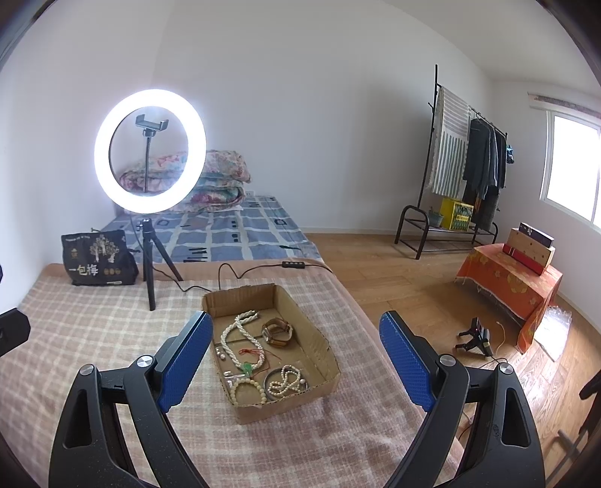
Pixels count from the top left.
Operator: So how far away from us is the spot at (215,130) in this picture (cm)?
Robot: 142.4 cm.
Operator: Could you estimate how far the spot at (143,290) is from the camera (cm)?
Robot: 49.7 cm.
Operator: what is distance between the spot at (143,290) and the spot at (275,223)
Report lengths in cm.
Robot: 74.1 cm.
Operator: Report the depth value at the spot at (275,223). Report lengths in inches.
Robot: 44.7 in.
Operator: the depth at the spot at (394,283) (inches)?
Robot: 52.3 in.
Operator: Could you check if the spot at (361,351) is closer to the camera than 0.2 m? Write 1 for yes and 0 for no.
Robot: 0
